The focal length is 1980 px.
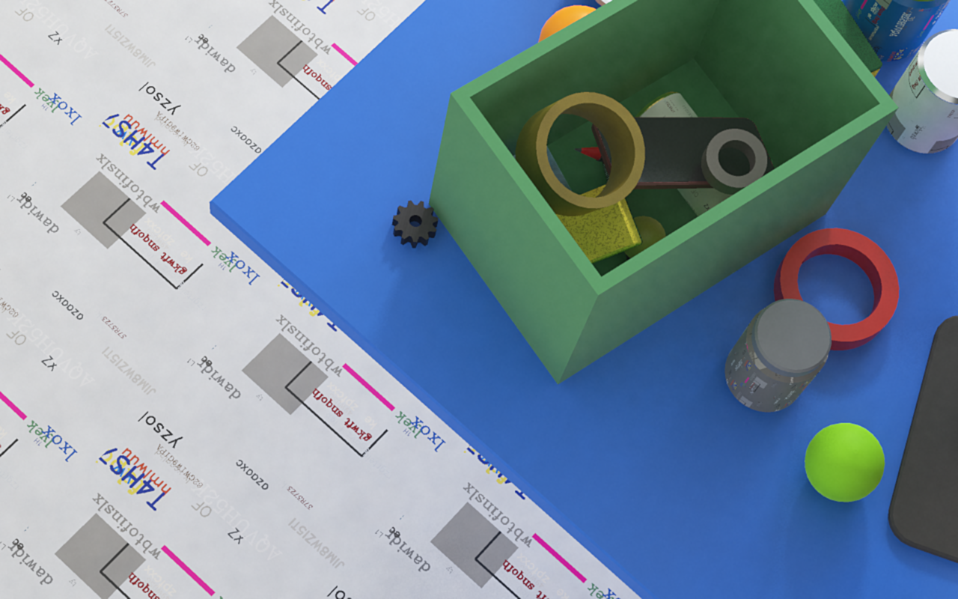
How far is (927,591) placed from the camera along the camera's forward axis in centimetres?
167.6

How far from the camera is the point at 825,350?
1627 millimetres

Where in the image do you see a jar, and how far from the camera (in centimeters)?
[778, 355], 162.1 centimeters

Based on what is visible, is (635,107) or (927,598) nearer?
(927,598)

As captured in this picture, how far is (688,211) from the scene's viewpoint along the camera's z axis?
1.77m

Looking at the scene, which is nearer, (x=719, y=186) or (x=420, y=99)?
(x=719, y=186)

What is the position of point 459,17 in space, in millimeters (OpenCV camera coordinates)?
(-18, -260, 1822)

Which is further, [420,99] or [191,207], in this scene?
[191,207]

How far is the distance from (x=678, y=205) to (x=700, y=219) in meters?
0.24

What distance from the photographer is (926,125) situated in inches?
69.65

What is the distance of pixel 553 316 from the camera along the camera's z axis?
162.0cm

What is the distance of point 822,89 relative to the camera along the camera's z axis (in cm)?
165.2

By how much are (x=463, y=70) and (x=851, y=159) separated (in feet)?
1.22

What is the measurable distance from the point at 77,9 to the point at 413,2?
0.42 metres

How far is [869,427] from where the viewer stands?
1.72m

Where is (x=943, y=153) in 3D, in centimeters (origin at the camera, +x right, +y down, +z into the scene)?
(42.8, -13.4, 182.4)

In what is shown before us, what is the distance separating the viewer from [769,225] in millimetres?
1677

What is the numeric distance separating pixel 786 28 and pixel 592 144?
0.22 metres
